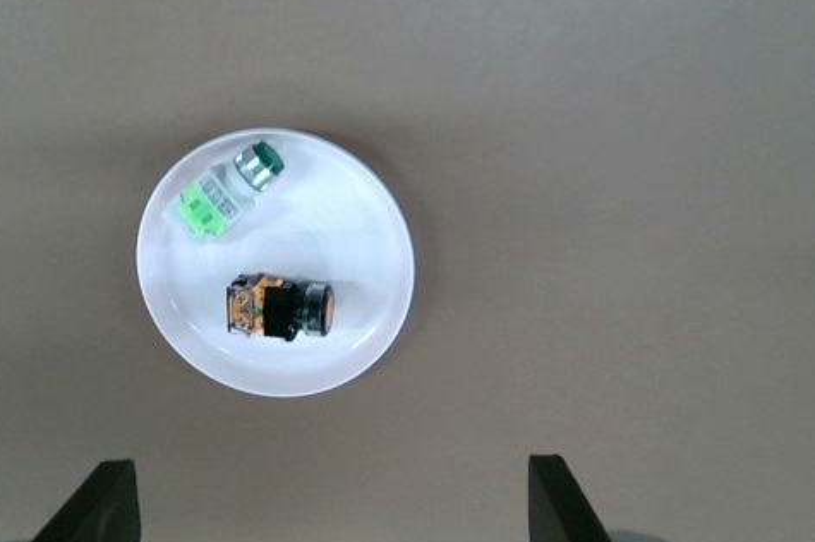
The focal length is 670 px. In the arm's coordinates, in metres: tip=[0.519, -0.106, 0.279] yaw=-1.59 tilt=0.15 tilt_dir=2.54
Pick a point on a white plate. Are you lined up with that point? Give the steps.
White plate: pixel (328, 223)
Where the gripper would land: (390, 218)
Error right in the image ≈ -0.042 m
Error up in the image ≈ -0.007 m
Image right, in the arm's axes = (cos(yaw), sin(yaw)) = (cos(-1.59), sin(-1.59)) = (-0.019, -1.000)
Image up, in the arm's axes = (-sin(yaw), cos(yaw)) = (1.000, -0.019)
Move = error right × image right + error up × image up = -0.042 × (-0.019, -1.000) + (-0.007) × (1.000, -0.019) = (-0.006, 0.042) m
New position = tip + move = (0.519, -0.106) + (-0.006, 0.042) = (0.513, -0.064) m
Distance to move = √((-0.006)² + 0.042²) = 0.042 m
Lined up (within 0.02 m)? 0.042 ≥ 0.02, so no
